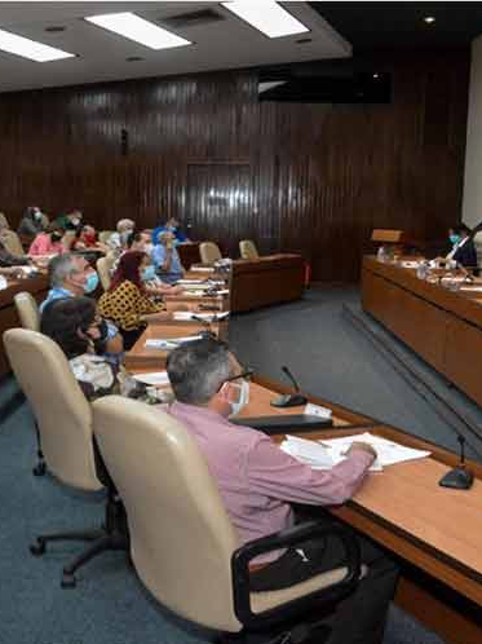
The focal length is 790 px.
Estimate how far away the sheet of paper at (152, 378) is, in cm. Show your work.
Edge pixels: (133, 378), (168, 378)
True size across the line of sight ≈ 14.9 cm
Size in pixels = 168 - 133 = 35 px
Depth = focal length · true size / size in pixels = 790 · 14.9 / 35 = 336.3 cm
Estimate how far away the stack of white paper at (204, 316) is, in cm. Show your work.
Edge pixels: (172, 316), (228, 316)
True size across the line of sight ≈ 35.5 cm
Size in pixels = 228 - 172 = 56 px
Depth = focal length · true size / size in pixels = 790 · 35.5 / 56 = 500.8 cm
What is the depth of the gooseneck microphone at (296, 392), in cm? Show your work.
Edge pixels: (283, 365), (283, 408)
True size across the line of sight ≈ 15.5 cm
Size in pixels = 408 - 365 = 43 px
Depth = focal length · true size / size in pixels = 790 · 15.5 / 43 = 284.8 cm
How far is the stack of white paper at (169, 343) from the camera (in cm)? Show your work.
Edge pixels: (144, 343), (200, 338)
True size across the line of sight ≈ 28.2 cm
Size in pixels = √((200 - 144)² + (343 - 338)²) = 56 px
Depth = focal length · true size / size in pixels = 790 · 28.2 / 56 = 397.8 cm
